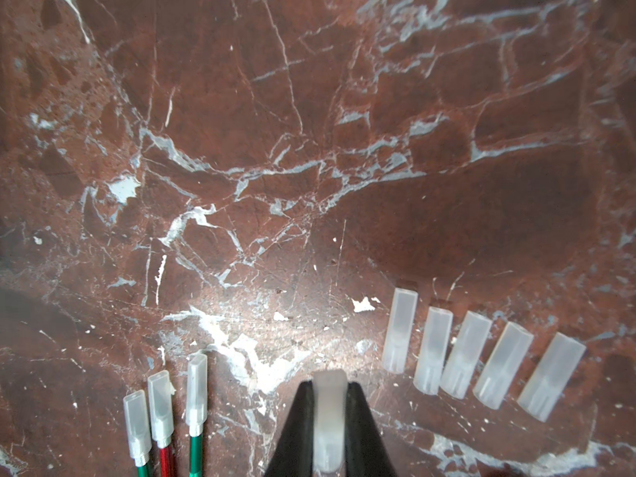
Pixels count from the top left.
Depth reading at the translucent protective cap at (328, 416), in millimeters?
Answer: 83
